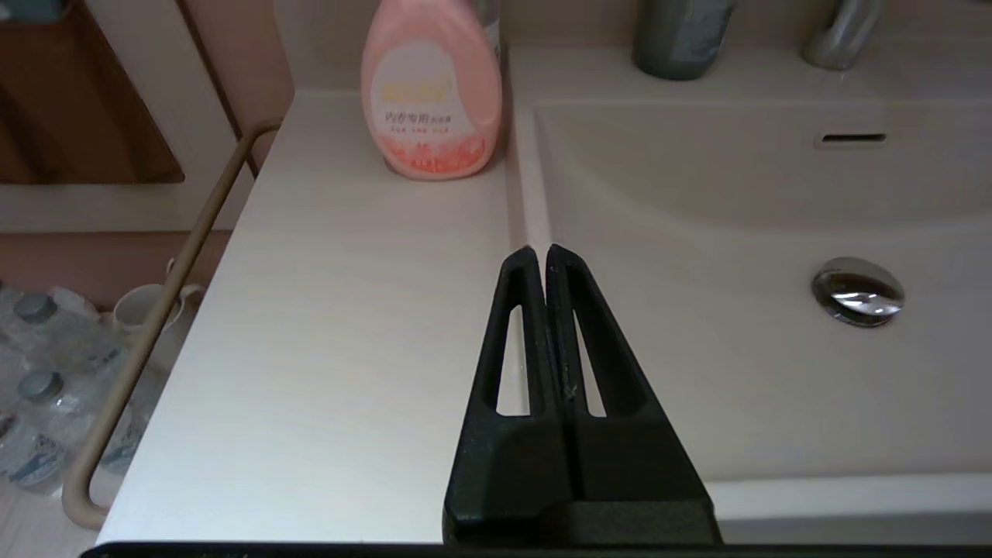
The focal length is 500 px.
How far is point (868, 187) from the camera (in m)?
0.492
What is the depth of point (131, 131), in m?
0.581
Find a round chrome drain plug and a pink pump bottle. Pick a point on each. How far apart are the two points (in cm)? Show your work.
Round chrome drain plug: pixel (859, 293), depth ≈ 43.3 cm
Pink pump bottle: pixel (432, 90), depth ≈ 40.3 cm
Difference across the image ≈ 40.3 cm
Depth difference = 43.3 - 40.3 = 3.0 cm
Total distance = sqrt(difference across the image^2 + depth difference^2) = sqrt(40.3^2 + 3.0^2) = 40.4 cm
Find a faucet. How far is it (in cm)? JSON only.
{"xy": [835, 45], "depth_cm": 47.1}
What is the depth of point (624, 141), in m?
0.481
